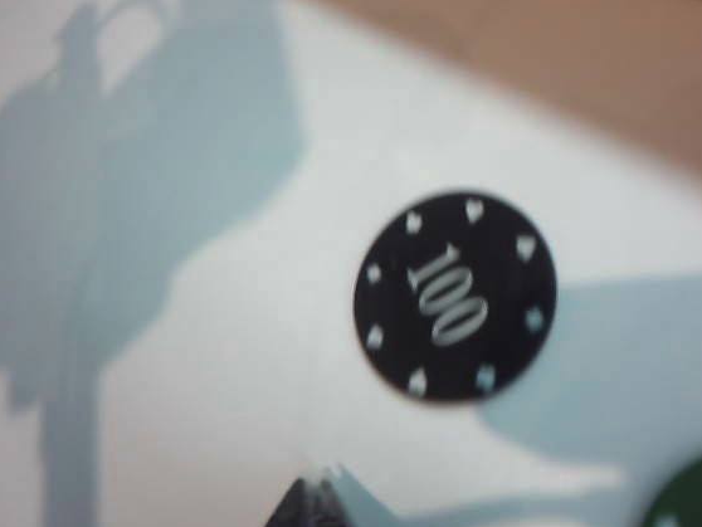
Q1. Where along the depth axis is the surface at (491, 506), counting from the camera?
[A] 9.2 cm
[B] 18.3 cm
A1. A

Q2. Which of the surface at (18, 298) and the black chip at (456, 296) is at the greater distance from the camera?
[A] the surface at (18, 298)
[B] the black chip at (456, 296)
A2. A

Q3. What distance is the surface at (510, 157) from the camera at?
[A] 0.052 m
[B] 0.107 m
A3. B

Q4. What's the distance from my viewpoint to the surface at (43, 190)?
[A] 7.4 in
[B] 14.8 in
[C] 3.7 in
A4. A

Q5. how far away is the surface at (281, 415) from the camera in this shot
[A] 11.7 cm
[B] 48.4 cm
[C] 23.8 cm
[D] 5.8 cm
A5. A

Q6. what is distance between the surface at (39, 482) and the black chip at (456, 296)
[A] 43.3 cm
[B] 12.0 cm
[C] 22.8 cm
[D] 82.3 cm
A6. B

